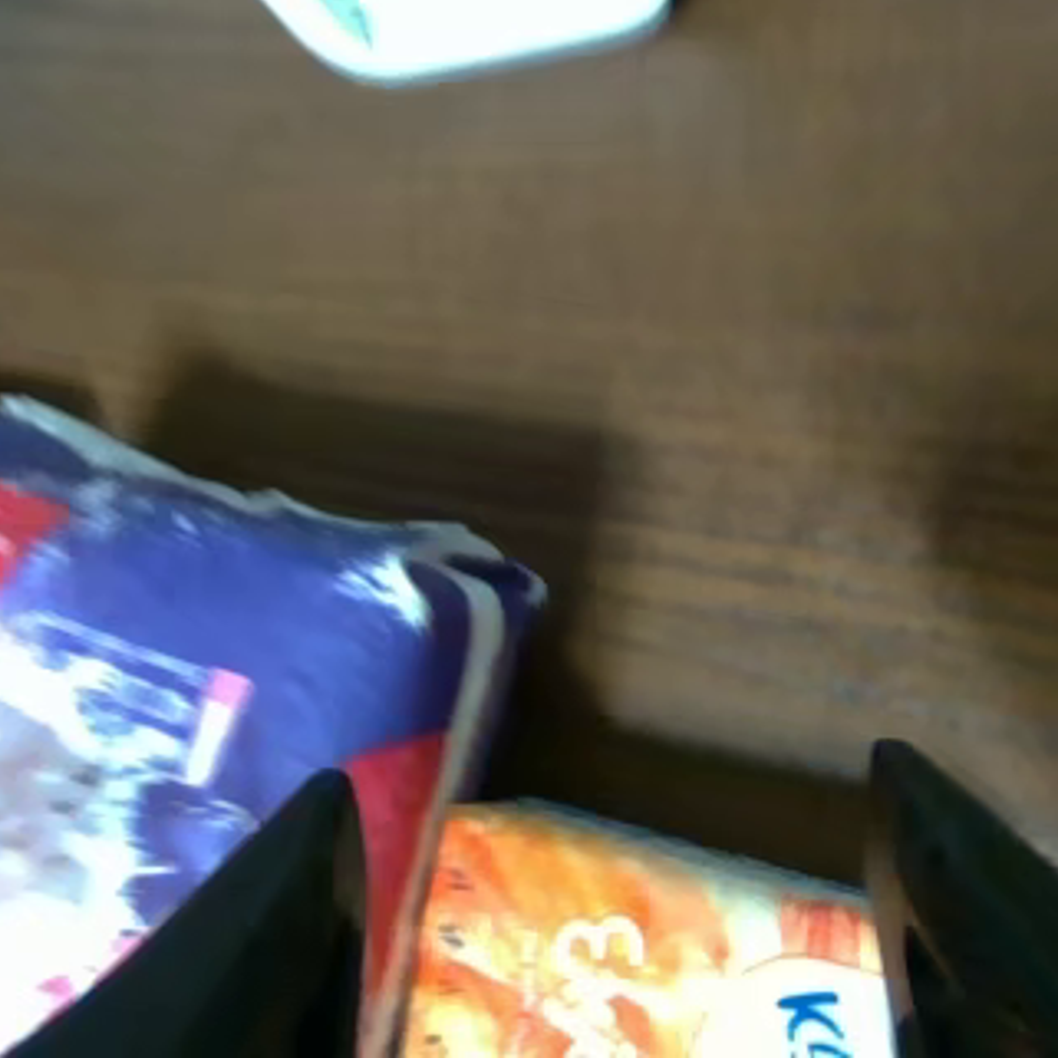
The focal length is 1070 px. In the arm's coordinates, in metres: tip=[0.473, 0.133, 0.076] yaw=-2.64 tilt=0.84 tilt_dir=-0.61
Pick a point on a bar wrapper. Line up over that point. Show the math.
Bar wrapper: at (621, 944)
Going straight down, the gripper lands at: (826, 830)
Offset right in the image ~ -0.019 m
Offset up in the image ~ -0.014 m
Image right, in the arm's axes = (cos(yaw), sin(yaw)) = (cos(-2.64), sin(-2.64)) = (-0.877, -0.481)
Image up, in the arm's axes = (-sin(yaw), cos(yaw)) = (0.481, -0.877)
Move = offset right * image right + offset up * image up = -0.019 * (-0.877, -0.481) + (-0.014) * (0.481, -0.877) = (0.010, 0.021) m
New position = tip + move = (0.473, 0.133) + (0.010, 0.021) = (0.483, 0.154) m
Distance to move = sqrt(0.010**2 + 0.021**2) = 0.023 m
Already lined up (within 0.02 m)? 0.023 >= 0.02, so no
